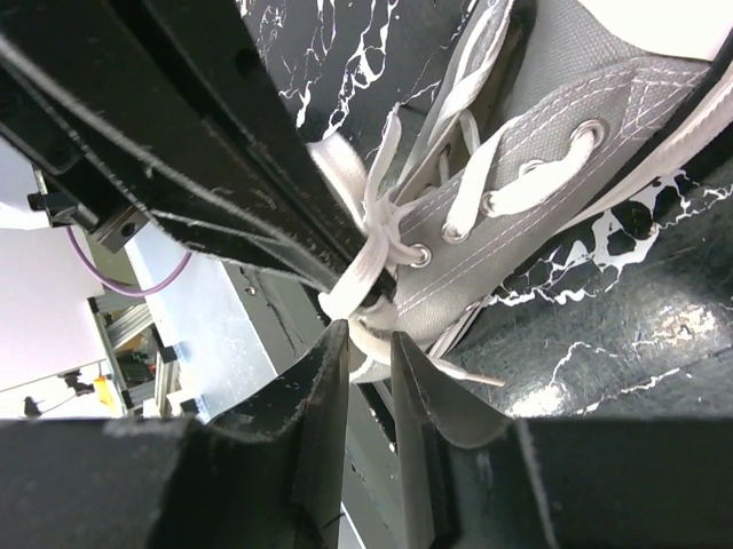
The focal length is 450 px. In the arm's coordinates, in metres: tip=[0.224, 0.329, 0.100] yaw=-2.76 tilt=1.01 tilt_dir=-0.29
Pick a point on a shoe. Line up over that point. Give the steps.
Shoe: at (570, 102)
Spot straight below the gripper: (438, 311)
Offset right in the image ≈ 0.044 m
Offset up in the image ≈ 0.073 m
Image right, in the arm's axes = (cos(yaw), sin(yaw)) = (cos(-2.76), sin(-2.76)) = (-0.928, -0.372)
Image up, in the arm's axes = (-sin(yaw), cos(yaw)) = (0.372, -0.928)
Move = offset right * image right + offset up * image up = 0.044 * (-0.928, -0.372) + 0.073 * (0.372, -0.928) = (-0.014, -0.084) m
Target = tip + move = (0.224, 0.329) + (-0.014, -0.084) = (0.210, 0.245) m
Distance to move = sqrt((-0.014)^2 + (-0.084)^2) = 0.085 m
Lined up to begin with (within 0.02 m)? 0.085 >= 0.02, so no
